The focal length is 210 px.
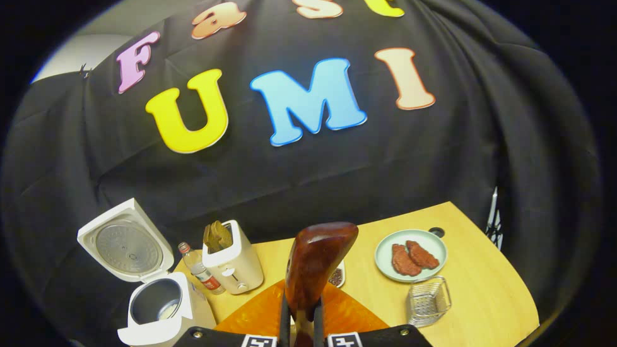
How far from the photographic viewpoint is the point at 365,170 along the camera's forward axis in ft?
2.33

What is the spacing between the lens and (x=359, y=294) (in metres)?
0.39

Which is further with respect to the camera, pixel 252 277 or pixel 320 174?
pixel 320 174

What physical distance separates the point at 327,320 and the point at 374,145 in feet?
2.24

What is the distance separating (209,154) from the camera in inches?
26.22

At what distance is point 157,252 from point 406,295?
2.029 ft

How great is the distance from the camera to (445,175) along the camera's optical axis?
0.71 metres

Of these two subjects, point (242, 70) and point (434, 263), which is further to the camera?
point (242, 70)

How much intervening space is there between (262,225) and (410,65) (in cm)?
93.0

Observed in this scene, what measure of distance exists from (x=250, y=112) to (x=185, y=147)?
0.28 metres

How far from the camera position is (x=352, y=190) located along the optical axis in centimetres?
72.9

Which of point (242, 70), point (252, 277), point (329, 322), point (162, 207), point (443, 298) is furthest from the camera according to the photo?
point (162, 207)

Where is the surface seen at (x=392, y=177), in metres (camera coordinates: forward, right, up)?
(0.715, 0.317, -0.011)

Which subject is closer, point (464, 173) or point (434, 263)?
point (434, 263)

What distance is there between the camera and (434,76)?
60.4 centimetres

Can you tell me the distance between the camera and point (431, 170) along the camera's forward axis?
0.70 m

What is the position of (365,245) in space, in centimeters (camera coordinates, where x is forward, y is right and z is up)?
(55.6, 17.5, -24.0)

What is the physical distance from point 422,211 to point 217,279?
697 millimetres

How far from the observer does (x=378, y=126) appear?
2.194ft

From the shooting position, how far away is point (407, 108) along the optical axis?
0.65m

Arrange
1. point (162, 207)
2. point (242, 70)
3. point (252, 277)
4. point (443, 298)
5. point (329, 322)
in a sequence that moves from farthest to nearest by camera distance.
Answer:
point (162, 207)
point (242, 70)
point (252, 277)
point (443, 298)
point (329, 322)

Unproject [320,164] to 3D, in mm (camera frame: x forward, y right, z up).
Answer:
(701, 43, 36)

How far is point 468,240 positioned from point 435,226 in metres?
0.13
